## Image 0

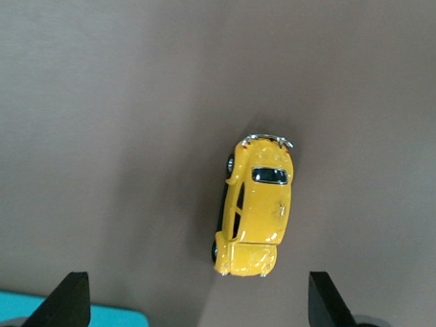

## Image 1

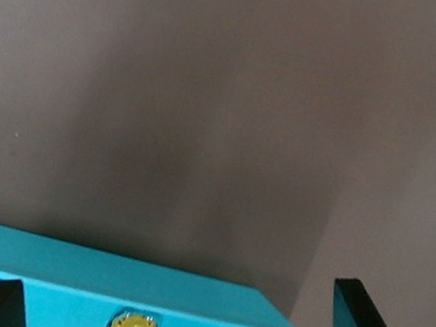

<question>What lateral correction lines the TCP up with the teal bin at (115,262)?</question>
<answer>0.074 m left</answer>
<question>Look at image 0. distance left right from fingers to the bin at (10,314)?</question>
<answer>0.127 m left</answer>
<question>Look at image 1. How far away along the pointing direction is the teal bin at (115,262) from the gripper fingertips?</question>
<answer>0.276 m</answer>
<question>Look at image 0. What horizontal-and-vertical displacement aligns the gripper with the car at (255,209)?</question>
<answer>0.031 m right / 0.008 m up</answer>
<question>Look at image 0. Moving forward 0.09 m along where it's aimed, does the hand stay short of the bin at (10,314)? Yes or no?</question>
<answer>no</answer>
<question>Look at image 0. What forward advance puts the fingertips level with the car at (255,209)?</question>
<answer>0.082 m</answer>
